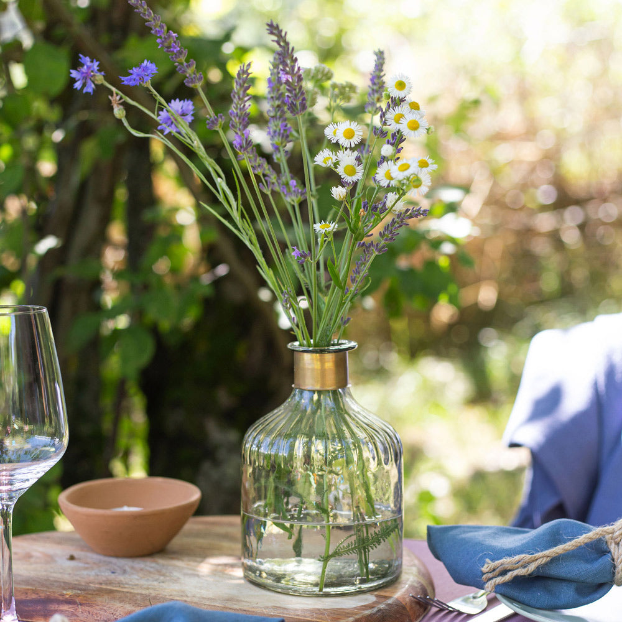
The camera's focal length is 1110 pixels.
the blue linen napkin seen at (547, 578) → the silver fork seen at (458, 603) length: 65 mm
measured distance the lavender sprig seen at (277, 109) to the terracotta bowl seen at (135, 515): 303 mm
depth of the green flower stem seen at (310, 231): 729 mm
the blue linen napkin seen at (547, 578) range from camera: 686 mm
